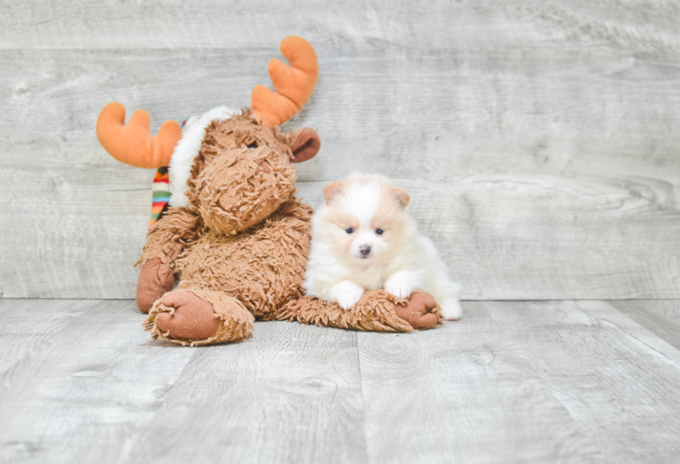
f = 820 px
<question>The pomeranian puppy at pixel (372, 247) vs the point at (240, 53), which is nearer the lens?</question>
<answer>the pomeranian puppy at pixel (372, 247)</answer>
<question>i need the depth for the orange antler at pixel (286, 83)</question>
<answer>1.086m</answer>
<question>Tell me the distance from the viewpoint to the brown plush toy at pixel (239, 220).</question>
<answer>1.013m</answer>
